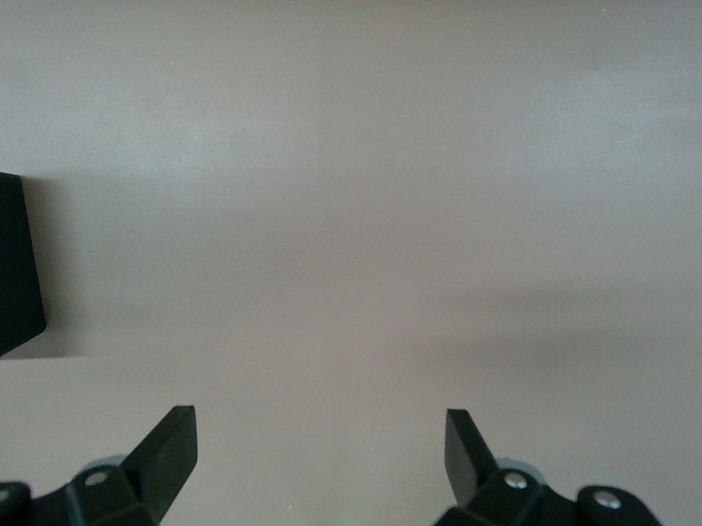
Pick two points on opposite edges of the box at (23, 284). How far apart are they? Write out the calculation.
Real size: about 20.5 cm
Endpoints: (23, 192), (23, 344)
Size in the image = 344 - 192 = 152 px
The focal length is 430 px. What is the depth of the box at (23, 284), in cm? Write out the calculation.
Depth = focal length * real size / size in the image = 430 * 20.5 / 152 = 58.0 cm
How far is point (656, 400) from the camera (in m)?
0.615
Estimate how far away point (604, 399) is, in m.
0.615
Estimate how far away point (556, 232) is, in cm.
57.7
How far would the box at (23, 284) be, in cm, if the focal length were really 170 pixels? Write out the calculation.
Depth = focal length * real size / size in the image = 170 * 20.5 / 152 = 22.9 cm
